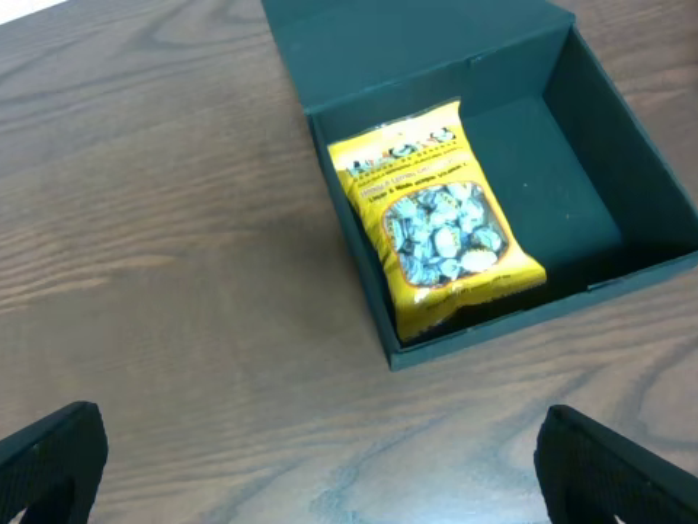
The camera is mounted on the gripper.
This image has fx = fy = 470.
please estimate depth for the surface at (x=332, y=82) 13.9 inches
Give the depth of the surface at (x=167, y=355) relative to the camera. 14.6 inches
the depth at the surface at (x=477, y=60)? 13.6 inches
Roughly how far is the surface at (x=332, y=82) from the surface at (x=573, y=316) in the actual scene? 9.7 inches
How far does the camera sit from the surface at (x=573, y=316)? 13.9 inches
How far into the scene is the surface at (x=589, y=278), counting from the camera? 14.2 inches
